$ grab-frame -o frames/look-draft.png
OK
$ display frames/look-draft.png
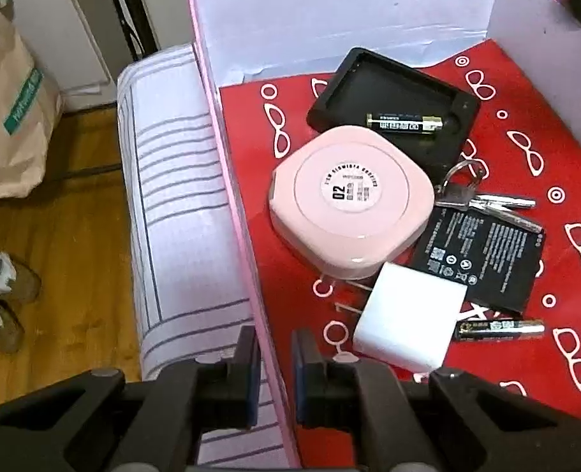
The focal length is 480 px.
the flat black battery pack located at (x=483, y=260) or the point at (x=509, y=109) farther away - The point at (x=509, y=109).
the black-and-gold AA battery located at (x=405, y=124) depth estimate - 0.25 m.
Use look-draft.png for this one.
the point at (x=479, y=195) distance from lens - 0.24 m.
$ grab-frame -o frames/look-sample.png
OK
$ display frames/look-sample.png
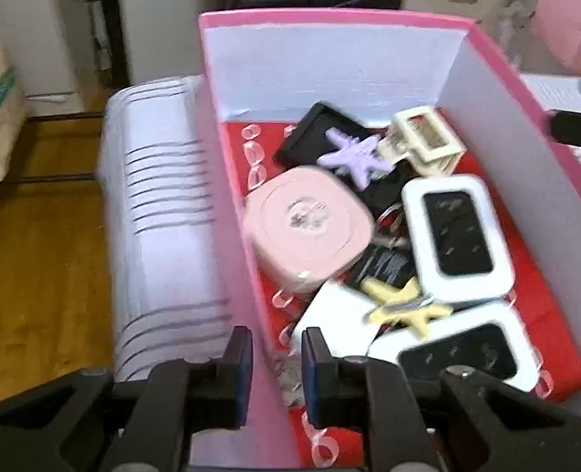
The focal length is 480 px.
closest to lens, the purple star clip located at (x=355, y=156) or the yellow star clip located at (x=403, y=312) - The yellow star clip.
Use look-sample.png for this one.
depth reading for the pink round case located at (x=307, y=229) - 0.29 m.
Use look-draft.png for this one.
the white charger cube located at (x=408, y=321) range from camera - 0.20 m.
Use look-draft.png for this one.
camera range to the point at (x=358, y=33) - 0.28 m.
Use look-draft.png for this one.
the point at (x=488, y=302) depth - 0.21 m.
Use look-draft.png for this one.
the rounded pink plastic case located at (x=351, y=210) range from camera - 0.22 m.
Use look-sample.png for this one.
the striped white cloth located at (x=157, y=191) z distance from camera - 0.32 m.
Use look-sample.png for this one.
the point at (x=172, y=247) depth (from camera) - 0.30 m.
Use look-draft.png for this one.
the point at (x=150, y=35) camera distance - 1.01 m.
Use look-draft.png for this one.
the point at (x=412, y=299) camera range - 0.20 m.
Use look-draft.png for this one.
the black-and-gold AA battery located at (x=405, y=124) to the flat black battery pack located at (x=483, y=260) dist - 0.09 m.
